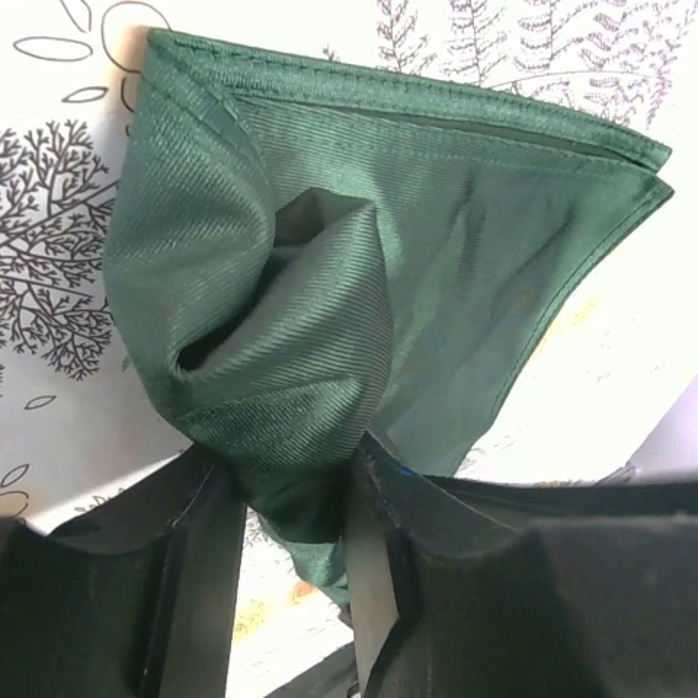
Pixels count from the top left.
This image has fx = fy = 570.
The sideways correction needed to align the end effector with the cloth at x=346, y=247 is 1.1 centimeters right.
